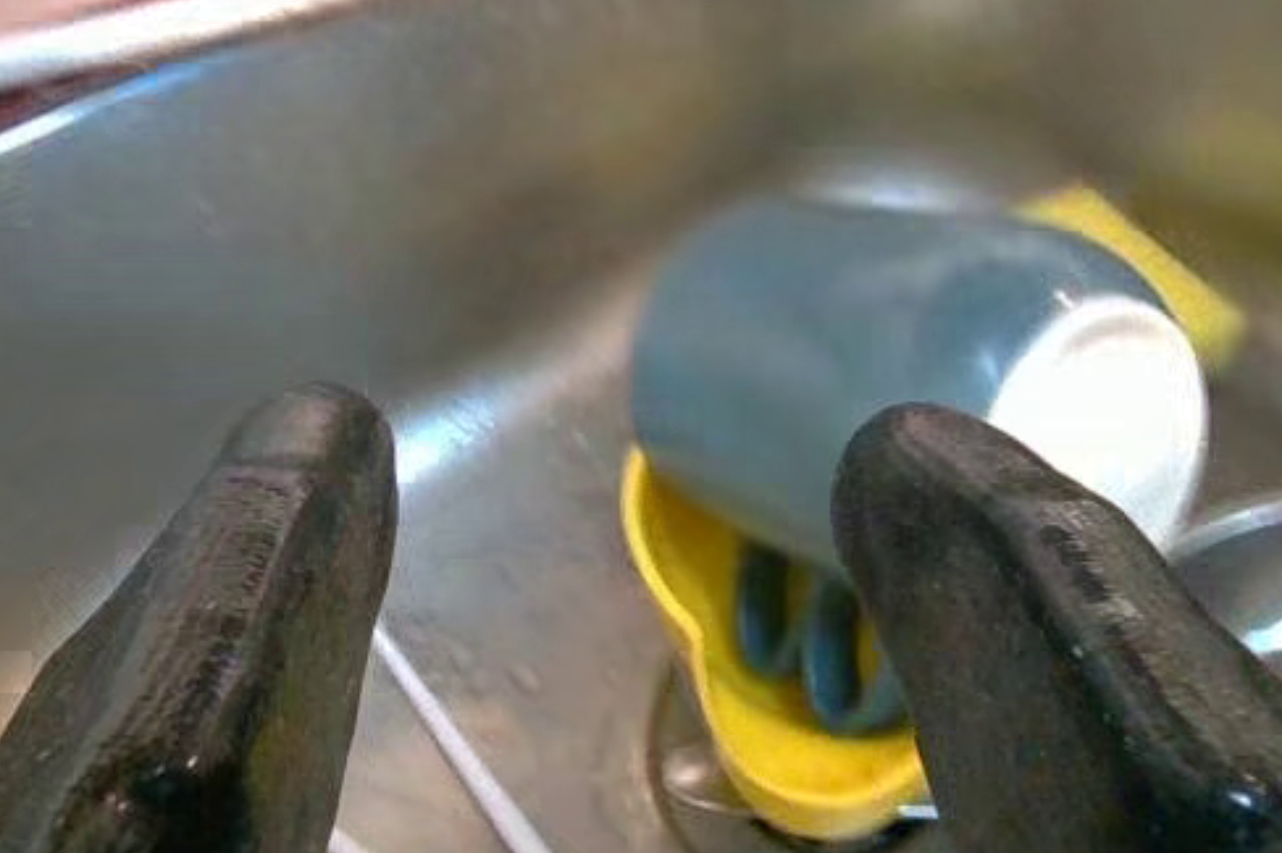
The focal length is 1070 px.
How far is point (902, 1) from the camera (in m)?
0.314
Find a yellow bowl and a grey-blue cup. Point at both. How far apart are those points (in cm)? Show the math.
Yellow bowl: pixel (813, 783), depth ≈ 19.1 cm
Grey-blue cup: pixel (794, 318), depth ≈ 20.1 cm
Difference in the image plane ≈ 8.5 cm
Depth difference = 20.1 − 19.1 = 1.0 cm
Total distance = √(difference in the image plane² + depth difference²) = √(8.5² + 1.0²) = 8.6 cm
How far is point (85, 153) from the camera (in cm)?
22.2
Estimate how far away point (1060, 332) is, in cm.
17.1
